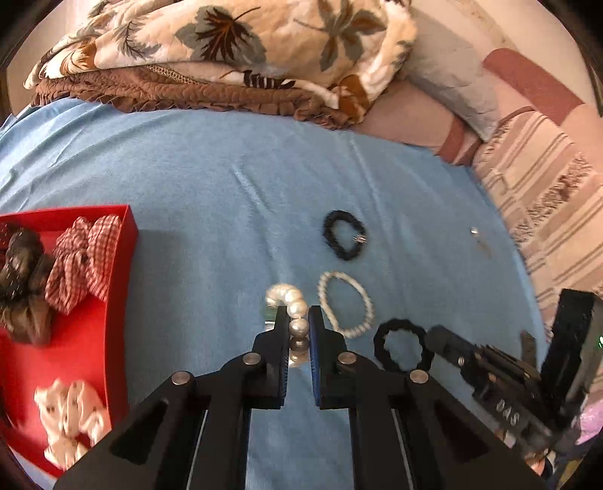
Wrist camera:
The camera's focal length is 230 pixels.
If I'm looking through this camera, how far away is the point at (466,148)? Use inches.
19.5 in
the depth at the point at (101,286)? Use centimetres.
12.7 cm
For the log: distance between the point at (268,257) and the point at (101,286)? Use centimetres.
14.9 cm
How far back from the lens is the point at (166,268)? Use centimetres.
17.3 cm
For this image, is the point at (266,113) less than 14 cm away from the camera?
nope
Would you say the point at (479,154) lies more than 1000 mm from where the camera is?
nope
